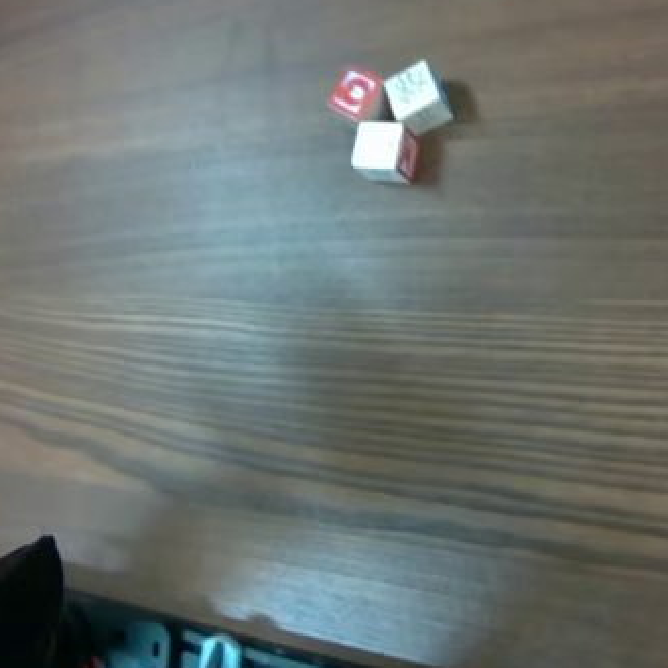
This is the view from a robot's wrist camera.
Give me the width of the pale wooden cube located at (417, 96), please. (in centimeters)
Close to 3.3 cm.
